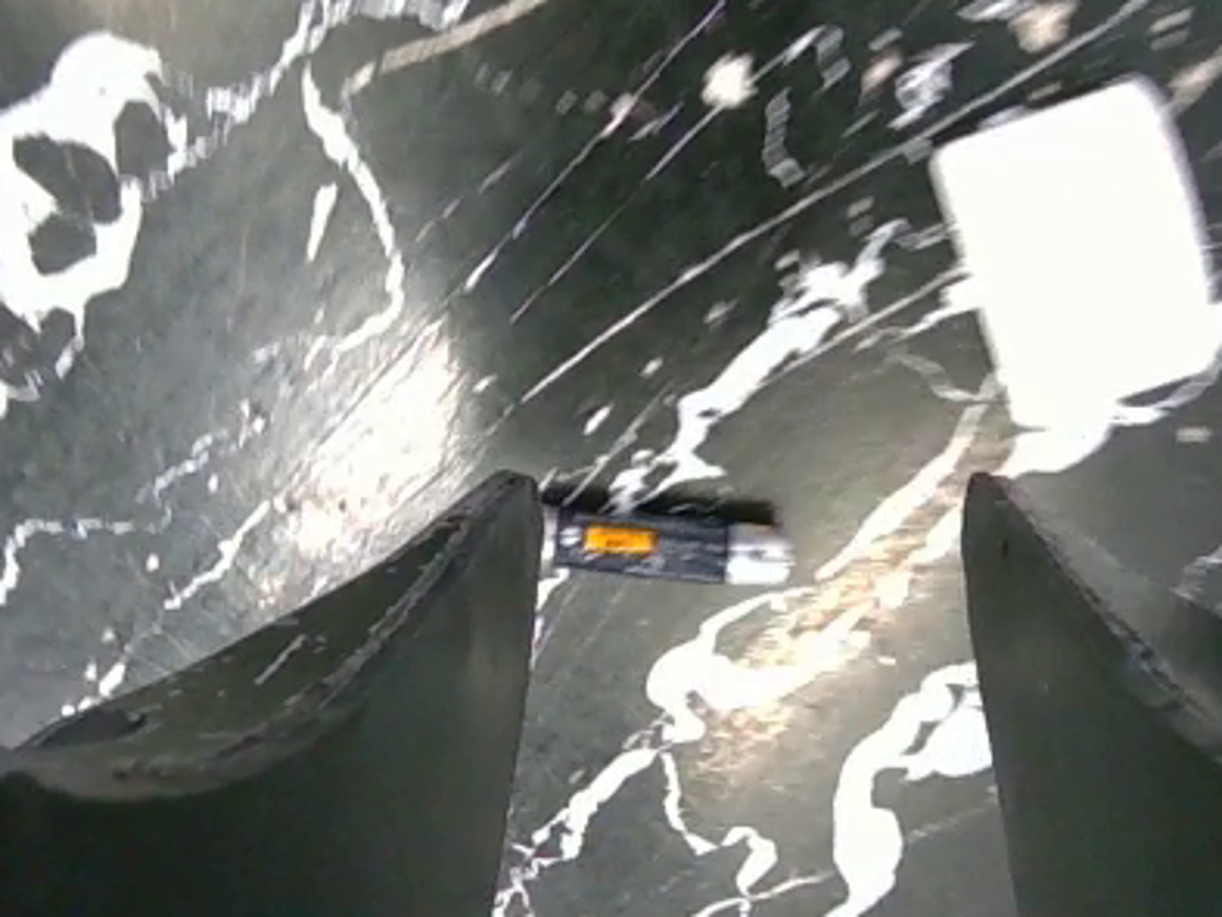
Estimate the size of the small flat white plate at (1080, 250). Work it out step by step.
Real span ≈ 5.0 cm
Edges: (1039, 110), (1134, 390)
Apparent span = √((1134 − 1039)² + (390 − 110)²) = 296 px
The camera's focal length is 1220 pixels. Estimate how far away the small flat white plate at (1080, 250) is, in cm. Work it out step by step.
Depth = focal length × real span ÷ apparent span = 1220 × 5.0 ÷ 296 = 20.6 cm
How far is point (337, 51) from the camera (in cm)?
17.6
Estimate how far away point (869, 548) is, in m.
0.208
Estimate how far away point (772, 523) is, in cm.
20.5
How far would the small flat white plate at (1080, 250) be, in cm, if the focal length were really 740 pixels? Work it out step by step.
Depth = focal length × real span ÷ apparent span = 740 × 5.0 ÷ 296 = 12.5 cm
